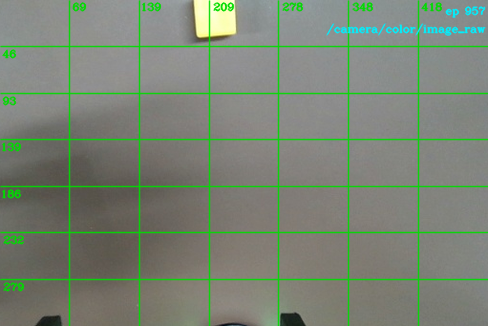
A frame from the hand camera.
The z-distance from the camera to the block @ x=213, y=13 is 462 millimeters.
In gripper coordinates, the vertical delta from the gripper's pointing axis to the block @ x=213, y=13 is 238 millimeters up.
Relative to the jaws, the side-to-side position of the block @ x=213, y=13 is 35 millimeters to the right.
